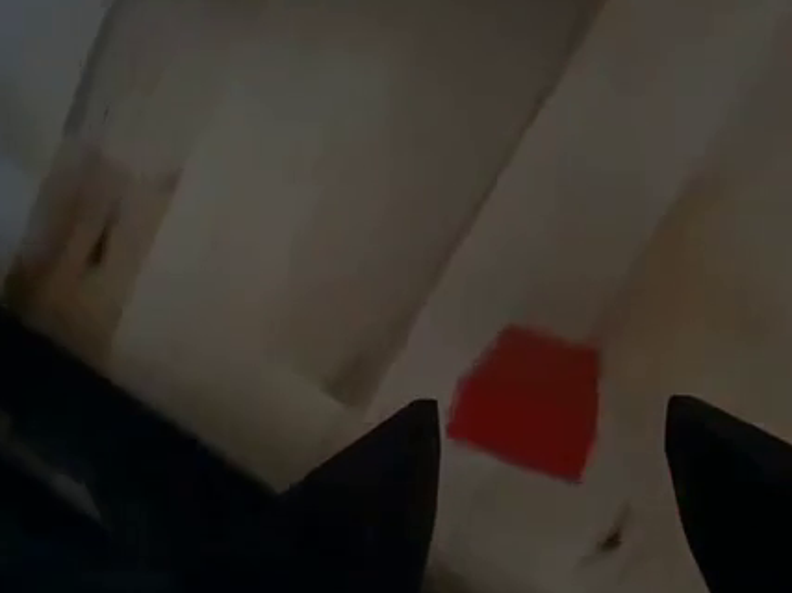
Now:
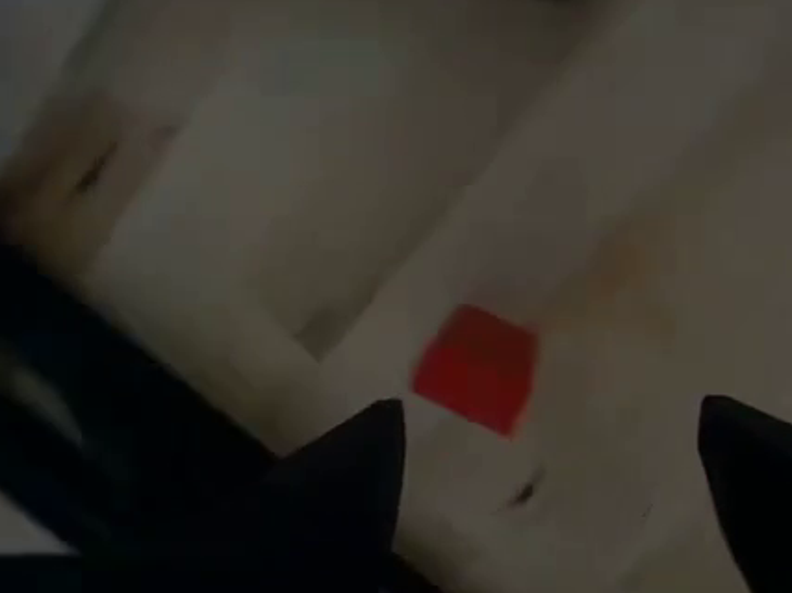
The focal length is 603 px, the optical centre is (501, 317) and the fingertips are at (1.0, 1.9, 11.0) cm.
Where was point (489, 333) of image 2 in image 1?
[543, 355]
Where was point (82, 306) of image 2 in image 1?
[105, 380]
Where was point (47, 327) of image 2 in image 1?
[72, 414]
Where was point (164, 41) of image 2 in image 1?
[151, 88]
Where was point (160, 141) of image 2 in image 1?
[161, 197]
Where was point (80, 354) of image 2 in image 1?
[108, 440]
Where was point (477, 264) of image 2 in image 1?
[518, 277]
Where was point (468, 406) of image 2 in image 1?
[527, 448]
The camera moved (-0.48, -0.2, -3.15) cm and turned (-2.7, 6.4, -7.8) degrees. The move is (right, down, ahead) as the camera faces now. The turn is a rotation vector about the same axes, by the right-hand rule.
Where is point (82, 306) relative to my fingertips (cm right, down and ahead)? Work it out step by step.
Match in image 1: (105, 380)
Lens distortion: small
With the camera's turn undone = (105, 380) rotated by (2.7, -6.4, 7.8) degrees = (-2, 292)
Parallax in x = -2 − 82 = -84 px
Pixels from centre = -2 − 501 = -503 px
Depth = (focal length × move right − pixels from centre × move ahead) ÷ parallax = (603 × (-0.48) − (-503) × (-3.15)) ÷ (-84) = (-289.44 − 1584.45) ÷ (-84) = -1873.89 ÷ (-84) = 22.3 cm
Right of the camera ≈ -15.7 cm
Down from the camera ≈ -0.4 cm
From the fingertips = (right, down, depth) − fingertips = (-15.7, -0.4, 22.3) − (1.0, 1.9, 11.0) = (-16.7, -2.3, 11.3) cm
Would closing now pinch that exact spot? no
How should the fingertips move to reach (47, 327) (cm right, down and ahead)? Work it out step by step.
Match in image 1: (72, 414)
Lens distortion: small
With the camera's turn undone = (72, 414) rotated by (2.7, -6.4, 7.8) degrees = (-45, 324)
Parallax in x = -45 − 47 = -92 px
Pixels from centre = -45 − 501 = -546 px
Depth = (focal length × move right − pixels from centre × move ahead) ÷ parallax = (603 × (-0.48) − (-546) × (-3.15)) ÷ (-92) = (-289.44 − 1719.9) ÷ (-92) = -2009.34 ÷ (-92) = 21.8 cm
Right of the camera ≈ -16.7 cm
Down from the camera ≈ 0.3 cm
From the fingertips = (right, down, depth) − fingertips = (-16.7, 0.3, 21.8) − (1.0, 1.9, 11.0) = (-17.7, -1.6, 10.8) cm
Would closing now pinch that exact spot? no
